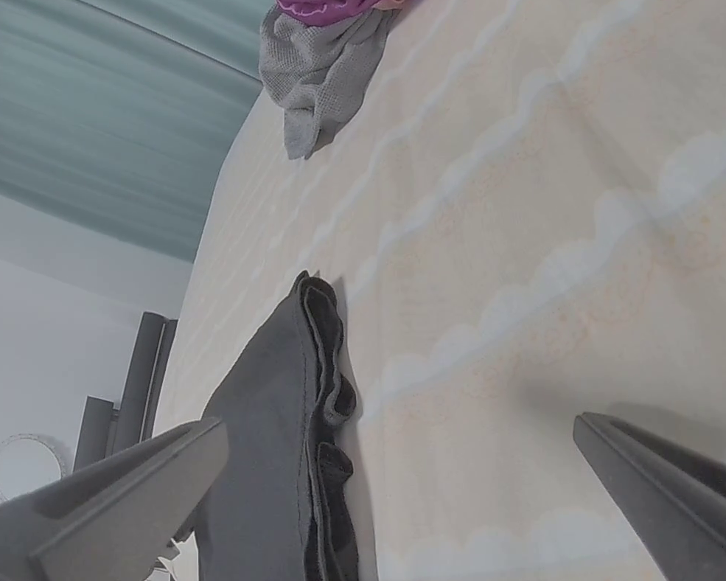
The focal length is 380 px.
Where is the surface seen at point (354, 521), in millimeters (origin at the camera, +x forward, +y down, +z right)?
(177, 114, -6)

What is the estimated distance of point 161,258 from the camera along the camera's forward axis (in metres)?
2.628

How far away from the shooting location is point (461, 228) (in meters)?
0.164

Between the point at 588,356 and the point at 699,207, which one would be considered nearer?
the point at 699,207

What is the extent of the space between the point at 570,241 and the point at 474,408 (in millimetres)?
68

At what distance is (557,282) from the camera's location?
0.117m

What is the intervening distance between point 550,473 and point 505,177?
11.1cm

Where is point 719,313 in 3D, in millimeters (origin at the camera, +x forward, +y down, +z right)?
(71, 9, 86)

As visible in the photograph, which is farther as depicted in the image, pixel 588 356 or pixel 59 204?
pixel 59 204

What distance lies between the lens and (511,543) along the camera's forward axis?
10.5 cm

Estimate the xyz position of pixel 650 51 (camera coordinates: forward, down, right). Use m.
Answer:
(0.095, -0.080, 0.100)

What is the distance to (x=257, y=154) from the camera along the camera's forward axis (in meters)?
0.769

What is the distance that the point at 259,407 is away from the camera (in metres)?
0.257

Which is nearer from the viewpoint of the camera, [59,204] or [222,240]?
[222,240]

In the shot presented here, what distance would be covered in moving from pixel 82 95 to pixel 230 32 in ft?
2.875

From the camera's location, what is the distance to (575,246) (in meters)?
0.113

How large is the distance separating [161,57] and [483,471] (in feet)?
6.295

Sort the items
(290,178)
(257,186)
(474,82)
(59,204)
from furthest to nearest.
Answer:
1. (59,204)
2. (257,186)
3. (290,178)
4. (474,82)

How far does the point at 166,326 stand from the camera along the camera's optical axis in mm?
2504

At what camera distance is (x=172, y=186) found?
2.083 m

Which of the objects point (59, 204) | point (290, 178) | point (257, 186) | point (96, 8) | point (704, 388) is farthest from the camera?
point (59, 204)

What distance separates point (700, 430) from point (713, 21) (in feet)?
0.407

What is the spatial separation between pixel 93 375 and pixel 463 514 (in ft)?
9.207
